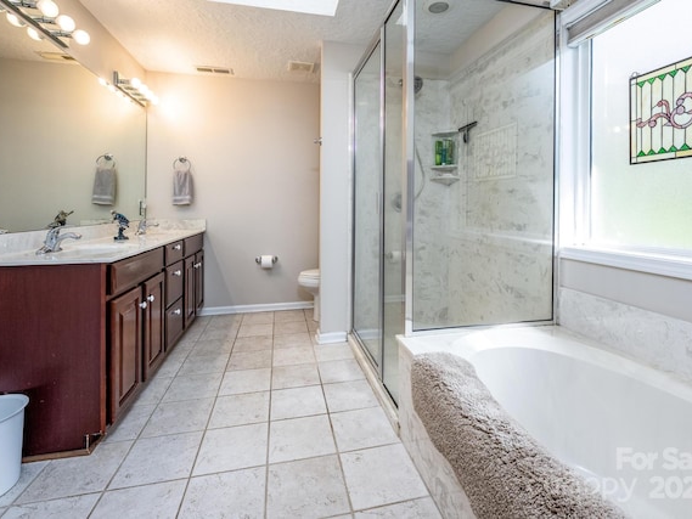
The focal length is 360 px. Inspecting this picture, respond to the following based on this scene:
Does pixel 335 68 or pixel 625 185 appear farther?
pixel 335 68

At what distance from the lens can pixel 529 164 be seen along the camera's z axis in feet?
6.59

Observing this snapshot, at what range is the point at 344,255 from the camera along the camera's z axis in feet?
9.58

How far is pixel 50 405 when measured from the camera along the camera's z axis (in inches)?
59.7

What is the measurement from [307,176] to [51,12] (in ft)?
7.33

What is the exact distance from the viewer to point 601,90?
1.67 meters

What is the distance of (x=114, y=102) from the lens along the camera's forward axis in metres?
2.83

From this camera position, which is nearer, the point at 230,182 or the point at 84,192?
the point at 84,192

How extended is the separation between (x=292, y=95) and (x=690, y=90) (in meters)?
3.22

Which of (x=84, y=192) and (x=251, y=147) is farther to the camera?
(x=251, y=147)

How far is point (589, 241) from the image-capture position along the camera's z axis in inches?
69.4

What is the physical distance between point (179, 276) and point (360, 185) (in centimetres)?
154

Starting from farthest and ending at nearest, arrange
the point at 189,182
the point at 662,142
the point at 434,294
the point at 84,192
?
the point at 189,182 → the point at 84,192 → the point at 434,294 → the point at 662,142

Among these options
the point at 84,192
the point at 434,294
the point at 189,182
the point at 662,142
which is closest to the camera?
the point at 662,142

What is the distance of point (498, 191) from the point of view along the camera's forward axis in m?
2.27

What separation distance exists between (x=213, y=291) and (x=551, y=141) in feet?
10.5

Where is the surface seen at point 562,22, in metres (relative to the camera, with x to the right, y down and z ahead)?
(1.08, -1.18, 1.77)

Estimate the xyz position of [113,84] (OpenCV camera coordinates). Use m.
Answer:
(-1.79, -1.35, 2.81)

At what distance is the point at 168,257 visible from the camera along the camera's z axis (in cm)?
248

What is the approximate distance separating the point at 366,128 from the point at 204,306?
7.89 feet

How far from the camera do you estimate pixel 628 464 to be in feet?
3.96

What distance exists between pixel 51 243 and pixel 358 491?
6.06ft

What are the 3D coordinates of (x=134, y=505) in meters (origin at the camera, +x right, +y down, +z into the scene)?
(-0.75, 0.88, 1.30)
